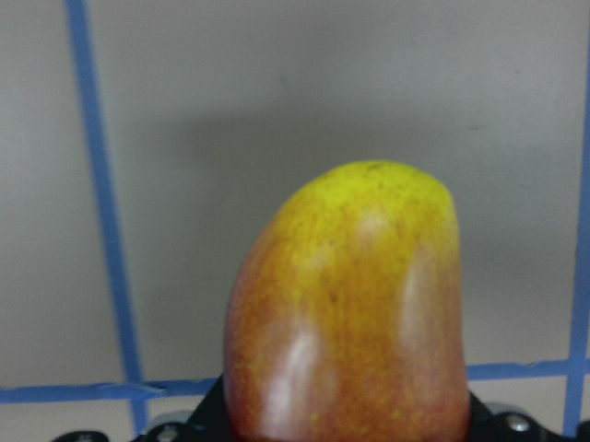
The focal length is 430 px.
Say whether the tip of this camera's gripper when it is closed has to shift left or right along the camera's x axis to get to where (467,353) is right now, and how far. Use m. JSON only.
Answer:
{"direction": "right", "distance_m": 0.086}

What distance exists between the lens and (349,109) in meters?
0.222

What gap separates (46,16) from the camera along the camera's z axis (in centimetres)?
21.1

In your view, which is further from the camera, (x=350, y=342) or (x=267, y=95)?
(x=267, y=95)

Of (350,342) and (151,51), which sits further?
(151,51)

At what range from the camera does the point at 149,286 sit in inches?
9.53

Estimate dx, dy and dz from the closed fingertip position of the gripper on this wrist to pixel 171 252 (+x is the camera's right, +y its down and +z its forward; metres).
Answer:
(-0.082, -0.041, 0.078)

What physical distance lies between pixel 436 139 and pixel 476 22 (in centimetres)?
6.0

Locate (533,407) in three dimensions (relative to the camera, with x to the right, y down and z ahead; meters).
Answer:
(0.141, 0.111, 0.254)

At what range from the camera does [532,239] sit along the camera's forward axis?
9.24 inches

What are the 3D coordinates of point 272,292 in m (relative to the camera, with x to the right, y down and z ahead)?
(-0.007, 0.019, 0.119)

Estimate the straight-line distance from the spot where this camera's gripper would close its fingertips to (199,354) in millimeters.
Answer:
116

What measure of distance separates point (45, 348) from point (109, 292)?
0.176 feet

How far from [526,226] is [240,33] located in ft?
0.600

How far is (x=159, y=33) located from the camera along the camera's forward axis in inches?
8.40

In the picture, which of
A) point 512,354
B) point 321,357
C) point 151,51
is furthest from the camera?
point 512,354

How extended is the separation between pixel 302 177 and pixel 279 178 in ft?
0.041

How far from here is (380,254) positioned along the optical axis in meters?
0.117

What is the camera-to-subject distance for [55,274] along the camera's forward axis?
240mm

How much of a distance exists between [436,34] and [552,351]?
0.190m

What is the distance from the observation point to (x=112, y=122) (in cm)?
22.3

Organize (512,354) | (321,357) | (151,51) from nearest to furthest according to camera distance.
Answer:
(321,357), (151,51), (512,354)

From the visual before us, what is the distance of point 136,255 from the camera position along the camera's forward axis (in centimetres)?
23.8

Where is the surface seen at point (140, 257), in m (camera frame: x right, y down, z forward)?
(-0.087, 0.019, 0.238)

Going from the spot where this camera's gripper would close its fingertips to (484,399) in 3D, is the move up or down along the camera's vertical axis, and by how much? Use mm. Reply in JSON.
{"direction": "down", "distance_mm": 48}

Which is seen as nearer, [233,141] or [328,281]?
[328,281]

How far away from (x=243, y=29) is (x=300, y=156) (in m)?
0.068
